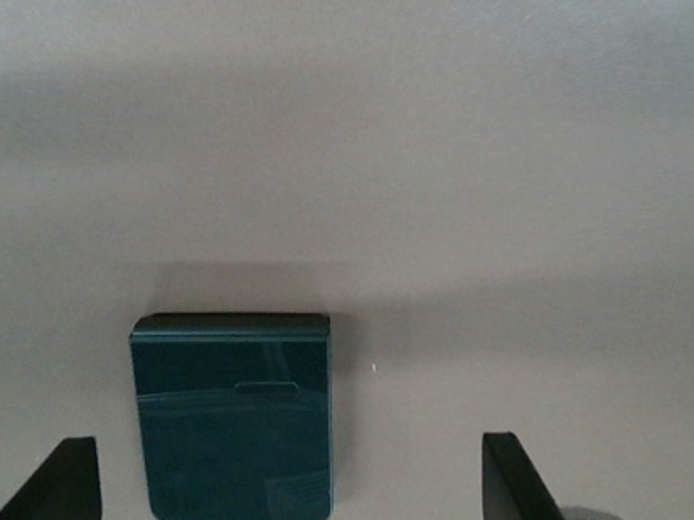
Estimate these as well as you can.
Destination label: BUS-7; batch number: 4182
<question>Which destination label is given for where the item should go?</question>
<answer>The destination label is BUS-7.</answer>
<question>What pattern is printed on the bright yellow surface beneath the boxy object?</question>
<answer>The surface is plain grey, not yellow.</answer>
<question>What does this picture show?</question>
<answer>A dark, glossy, teal-tinted boxy object sits on a plain pale grey surface, with the two dark fingers of a gripper at the bottom edge.</answer>
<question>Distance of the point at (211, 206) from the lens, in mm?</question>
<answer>229 mm.</answer>
